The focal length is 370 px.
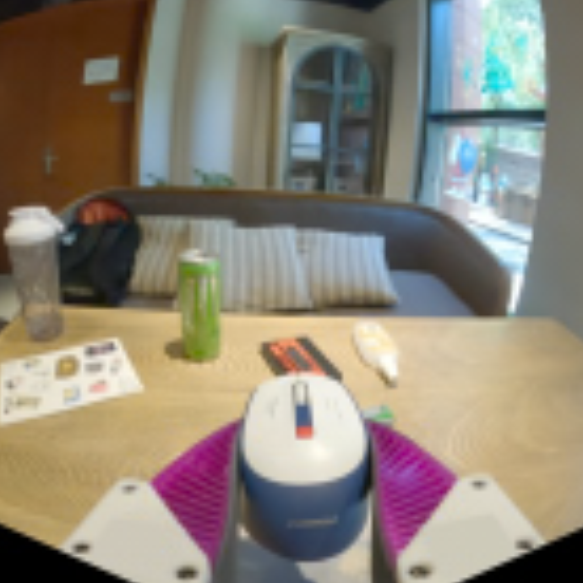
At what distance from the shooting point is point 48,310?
0.517 metres

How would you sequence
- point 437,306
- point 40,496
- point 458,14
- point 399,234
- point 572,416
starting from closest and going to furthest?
1. point 40,496
2. point 572,416
3. point 437,306
4. point 399,234
5. point 458,14

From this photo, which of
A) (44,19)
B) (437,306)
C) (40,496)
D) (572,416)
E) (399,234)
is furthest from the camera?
(44,19)

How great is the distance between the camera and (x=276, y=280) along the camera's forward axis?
130.1 centimetres

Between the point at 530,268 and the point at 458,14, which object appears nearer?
the point at 530,268

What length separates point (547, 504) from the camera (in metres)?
0.270

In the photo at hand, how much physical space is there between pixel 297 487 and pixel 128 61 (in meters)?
3.434

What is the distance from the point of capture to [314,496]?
11.1 cm

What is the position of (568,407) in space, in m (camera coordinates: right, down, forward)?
(0.424, 0.183, 0.426)

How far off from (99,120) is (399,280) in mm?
2765

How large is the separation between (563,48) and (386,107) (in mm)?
1814

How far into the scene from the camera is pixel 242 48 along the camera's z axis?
256.0 cm

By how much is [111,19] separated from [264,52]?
1.481 metres

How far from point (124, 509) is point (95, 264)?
1.325m

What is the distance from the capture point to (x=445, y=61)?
2.051 meters

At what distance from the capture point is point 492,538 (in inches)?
2.51

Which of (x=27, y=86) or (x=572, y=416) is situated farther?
(x=27, y=86)

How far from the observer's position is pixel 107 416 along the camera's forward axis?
39.0cm

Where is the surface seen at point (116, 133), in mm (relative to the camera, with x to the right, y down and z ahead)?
(-1496, -1335, 2680)

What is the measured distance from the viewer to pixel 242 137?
281.7 cm

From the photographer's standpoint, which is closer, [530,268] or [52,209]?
[530,268]

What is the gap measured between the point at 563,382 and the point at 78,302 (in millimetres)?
1419

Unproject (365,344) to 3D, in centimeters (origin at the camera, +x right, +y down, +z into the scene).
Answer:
(11.9, 8.5, 58.3)
